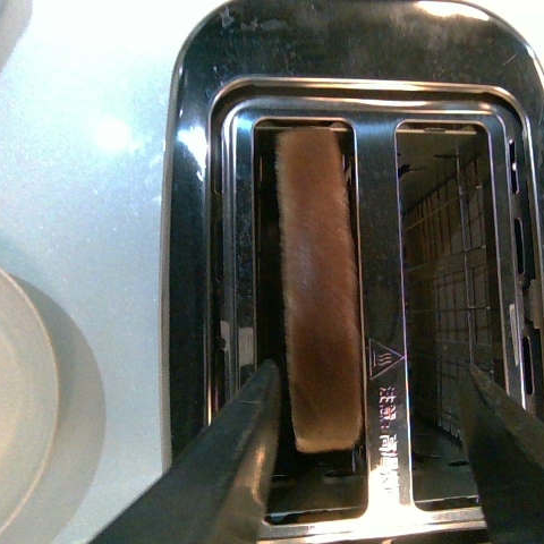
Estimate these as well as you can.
fingertips to the toaster near <362, 69>:
12.1 centimetres
the bread near <315, 283> offset from gripper (L/R):
Left: 1.4 centimetres
jaw tips to the bread near <315, 283> forward along the approach axis:
5.7 centimetres
